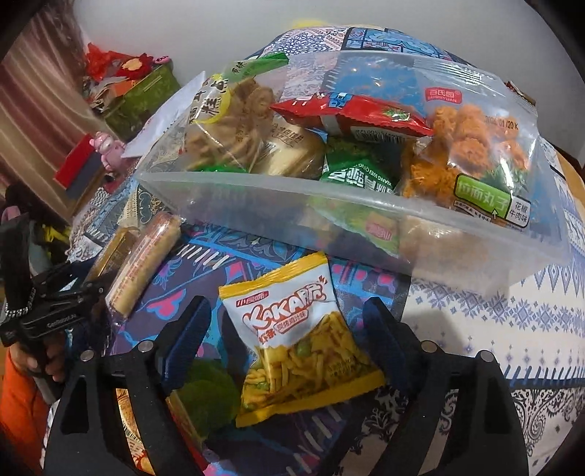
[request] I need to know which of the surface at (170, 255) and the surface at (392, 312) is farther from the camera.
[reply] the surface at (170, 255)
[request] The surface at (114, 344) vs the surface at (220, 400): is the first one nearer the camera? Return a boolean.
[reply] false
[request] i need the depth for the surface at (136, 320)
[reply] 0.150 m
[request] camera distance: the surface at (175, 144) less than the surface at (243, 123)? Return a boolean.
[reply] false
[request] Can you estimate how far the surface at (136, 320) is from the surface at (220, 400)?
[reply] 0.112 m
[request] How far is the surface at (114, 344) located from the surface at (170, 255)?
[reply] 0.103 m
